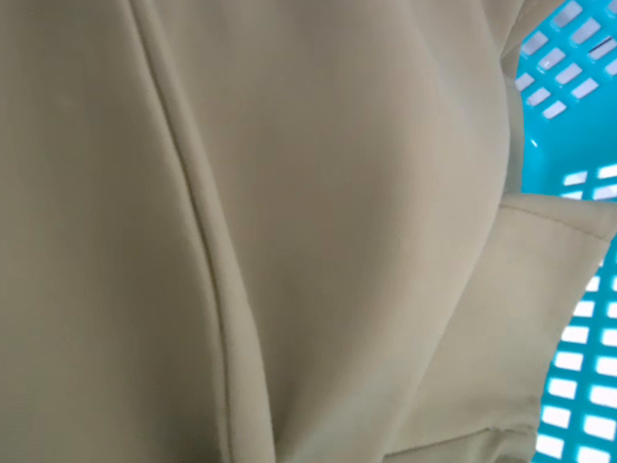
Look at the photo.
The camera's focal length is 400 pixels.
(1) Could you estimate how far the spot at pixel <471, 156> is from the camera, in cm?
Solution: 11.6 cm
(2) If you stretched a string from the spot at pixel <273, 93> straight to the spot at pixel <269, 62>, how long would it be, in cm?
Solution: 0.6 cm
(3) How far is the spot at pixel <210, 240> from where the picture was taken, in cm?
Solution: 8.4 cm
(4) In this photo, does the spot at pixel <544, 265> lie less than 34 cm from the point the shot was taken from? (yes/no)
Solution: yes
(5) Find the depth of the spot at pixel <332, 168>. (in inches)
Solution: 3.7 in
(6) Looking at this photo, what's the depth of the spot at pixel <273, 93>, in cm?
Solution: 9.3 cm
